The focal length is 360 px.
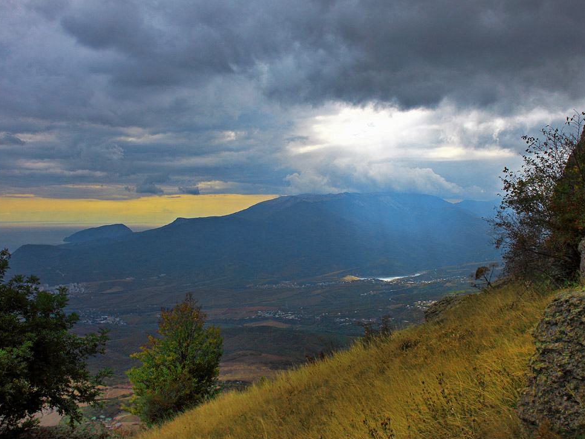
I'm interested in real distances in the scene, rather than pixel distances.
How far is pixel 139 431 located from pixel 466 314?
42.7 feet

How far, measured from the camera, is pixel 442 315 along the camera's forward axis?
1171 cm

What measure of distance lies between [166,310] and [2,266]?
1068cm

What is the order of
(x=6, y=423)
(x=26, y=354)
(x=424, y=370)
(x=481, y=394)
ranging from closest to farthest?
(x=481, y=394), (x=424, y=370), (x=26, y=354), (x=6, y=423)

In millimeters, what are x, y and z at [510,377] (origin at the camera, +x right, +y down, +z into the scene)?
(2536, 1825, 3944)

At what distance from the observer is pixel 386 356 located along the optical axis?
836 centimetres

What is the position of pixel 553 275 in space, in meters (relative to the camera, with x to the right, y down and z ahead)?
(6.38, 1.36, 8.23)

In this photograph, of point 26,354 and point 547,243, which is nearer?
point 547,243

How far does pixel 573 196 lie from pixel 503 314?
3.69 metres

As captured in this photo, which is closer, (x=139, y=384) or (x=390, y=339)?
(x=390, y=339)

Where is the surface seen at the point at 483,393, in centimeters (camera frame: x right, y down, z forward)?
(221, 200, 393)

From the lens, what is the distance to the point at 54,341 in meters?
14.6

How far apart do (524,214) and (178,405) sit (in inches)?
740

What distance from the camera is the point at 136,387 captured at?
2083cm

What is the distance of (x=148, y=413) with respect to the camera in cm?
1892

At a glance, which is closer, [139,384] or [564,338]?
[564,338]

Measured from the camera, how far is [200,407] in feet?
42.5

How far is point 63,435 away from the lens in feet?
51.2

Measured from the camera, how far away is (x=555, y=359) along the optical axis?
2.93 meters

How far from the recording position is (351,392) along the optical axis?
6501 millimetres

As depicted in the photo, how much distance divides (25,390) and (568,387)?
580 inches

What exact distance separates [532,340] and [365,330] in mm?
10459

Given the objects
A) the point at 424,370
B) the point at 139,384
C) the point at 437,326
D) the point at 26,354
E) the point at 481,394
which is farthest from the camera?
the point at 139,384
